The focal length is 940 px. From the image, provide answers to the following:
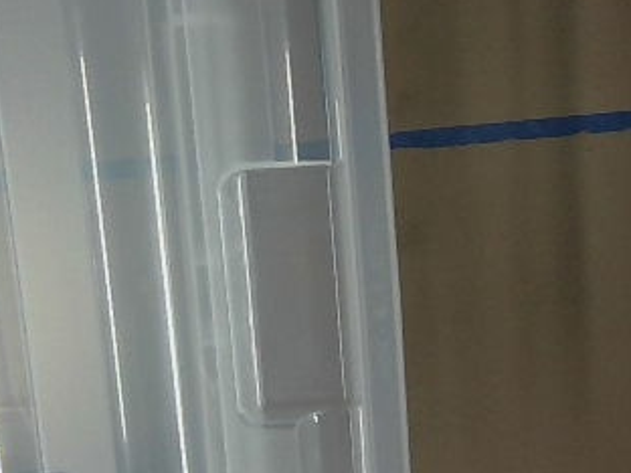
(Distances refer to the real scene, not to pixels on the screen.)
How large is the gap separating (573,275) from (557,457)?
10.1 centimetres

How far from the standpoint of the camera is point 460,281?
498 mm

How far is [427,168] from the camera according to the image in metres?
0.483

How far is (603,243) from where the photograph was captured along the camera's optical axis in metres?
0.495

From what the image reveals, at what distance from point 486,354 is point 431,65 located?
15.6cm

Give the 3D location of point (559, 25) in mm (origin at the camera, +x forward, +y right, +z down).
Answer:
(467, 122, -106)

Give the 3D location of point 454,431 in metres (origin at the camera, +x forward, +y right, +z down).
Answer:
(0.518, 0.074, 0.104)

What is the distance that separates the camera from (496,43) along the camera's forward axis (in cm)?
46.9

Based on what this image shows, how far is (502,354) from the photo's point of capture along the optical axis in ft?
1.668

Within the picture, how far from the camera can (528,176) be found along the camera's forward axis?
486mm

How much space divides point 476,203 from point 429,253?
0.036m

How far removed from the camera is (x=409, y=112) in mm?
476

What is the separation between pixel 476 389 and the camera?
0.513 metres

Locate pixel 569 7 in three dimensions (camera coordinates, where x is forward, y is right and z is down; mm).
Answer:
(465, 126, -114)

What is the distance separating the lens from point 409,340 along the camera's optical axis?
0.505m

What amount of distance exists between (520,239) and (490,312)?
0.042m
